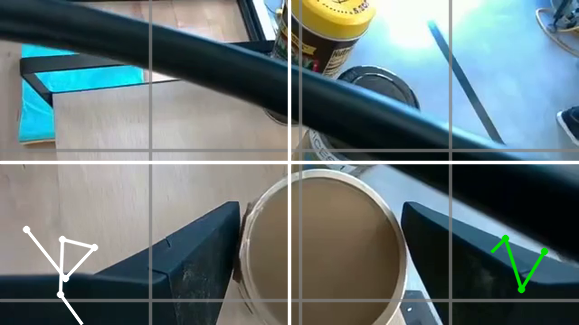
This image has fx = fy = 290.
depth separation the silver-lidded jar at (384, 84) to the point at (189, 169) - 6.7 cm.
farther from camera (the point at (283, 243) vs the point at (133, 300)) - The point at (283, 243).
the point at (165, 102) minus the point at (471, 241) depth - 14.8 cm.
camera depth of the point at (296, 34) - 16.1 cm.
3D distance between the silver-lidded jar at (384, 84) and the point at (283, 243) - 9.3 cm.
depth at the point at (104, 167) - 19.3 cm.
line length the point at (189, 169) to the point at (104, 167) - 5.3 cm.
